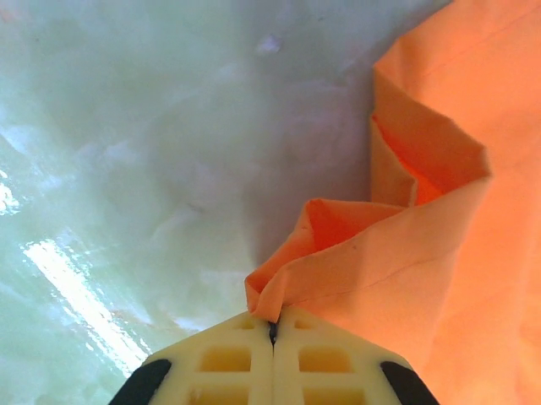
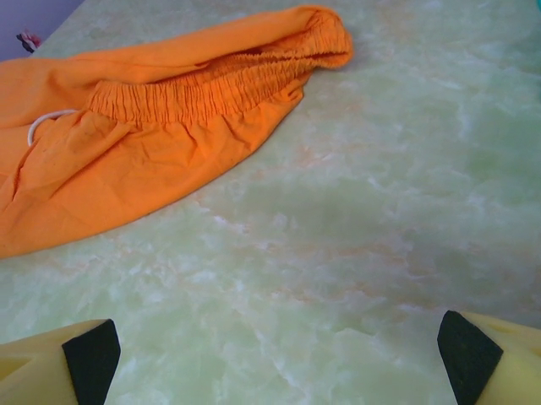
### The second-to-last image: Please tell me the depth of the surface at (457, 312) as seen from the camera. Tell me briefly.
Roughly 17.9 cm.

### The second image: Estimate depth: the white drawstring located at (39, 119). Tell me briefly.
Roughly 37.2 cm from the viewpoint.

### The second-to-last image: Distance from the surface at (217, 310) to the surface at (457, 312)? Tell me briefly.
Looks like 13.2 cm.

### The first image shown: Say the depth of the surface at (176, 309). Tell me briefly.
12.7 cm or so.

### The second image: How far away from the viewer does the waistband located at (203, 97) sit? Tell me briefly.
It's 34.9 cm away.

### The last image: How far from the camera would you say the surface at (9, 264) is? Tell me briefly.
Maybe 35.7 cm.

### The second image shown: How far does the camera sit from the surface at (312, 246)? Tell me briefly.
Its depth is about 27.5 cm.

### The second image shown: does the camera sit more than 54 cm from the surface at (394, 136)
no

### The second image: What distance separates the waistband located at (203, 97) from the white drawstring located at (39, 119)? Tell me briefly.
The distance is about 19.5 cm.

